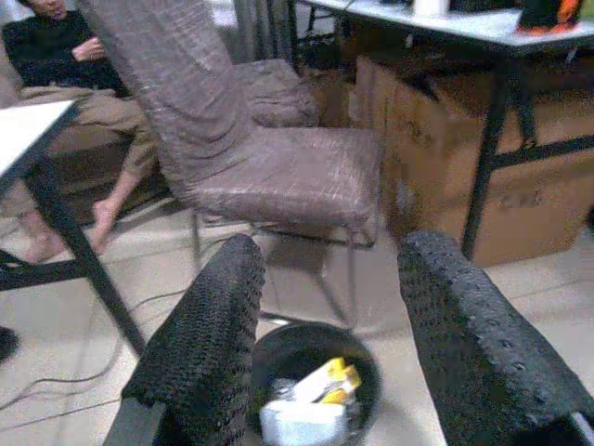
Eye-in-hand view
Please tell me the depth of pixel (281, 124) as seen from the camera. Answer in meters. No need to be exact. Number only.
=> 1.18
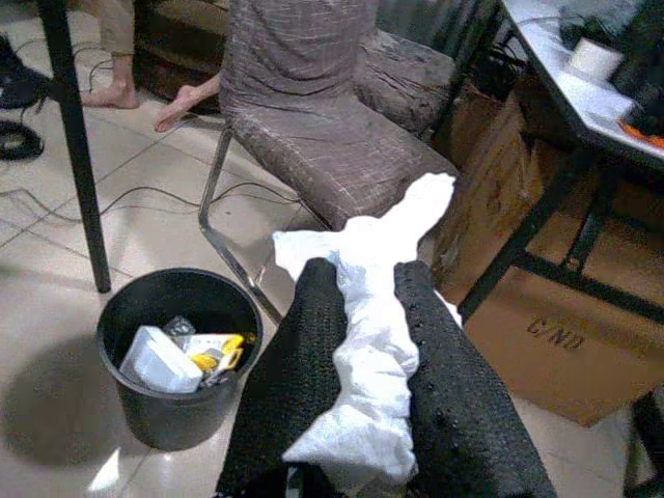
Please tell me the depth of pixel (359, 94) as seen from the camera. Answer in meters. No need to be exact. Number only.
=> 1.17
